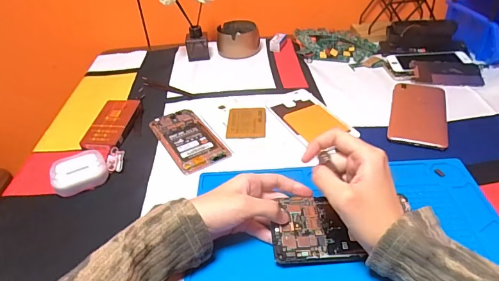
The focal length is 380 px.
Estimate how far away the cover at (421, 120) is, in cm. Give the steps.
Opposite edges: (417, 84), (417, 145)
Actual span across the view ≈ 8.8 cm
Span in the image = 145 − 84 = 61 px
Distance = focal length × actual span ÷ span in the image = 380 × 8.8 ÷ 61 = 54.8 cm
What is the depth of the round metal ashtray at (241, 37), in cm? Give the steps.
Opposite edges: (216, 39), (260, 39)
Actual span across the view ≈ 8.8 cm
Span in the image = 260 − 216 = 44 px
Distance = focal length × actual span ÷ span in the image = 380 × 8.8 ÷ 44 = 76.0 cm
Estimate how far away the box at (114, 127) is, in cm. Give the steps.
Opposite edges: (81, 148), (140, 101)
Actual span across the view ≈ 11.4 cm
Span in the image = √((140 − 81)² + (148 − 101)²) = 75 px
Distance = focal length × actual span ÷ span in the image = 380 × 11.4 ÷ 75 = 57.8 cm
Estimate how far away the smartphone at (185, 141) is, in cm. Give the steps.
Opposite edges: (169, 113), (208, 166)
Actual span across the view ≈ 9.3 cm
Span in the image = √((208 − 169)² + (166 − 113)²) = 66 px
Distance = focal length × actual span ÷ span in the image = 380 × 9.3 ÷ 66 = 53.5 cm
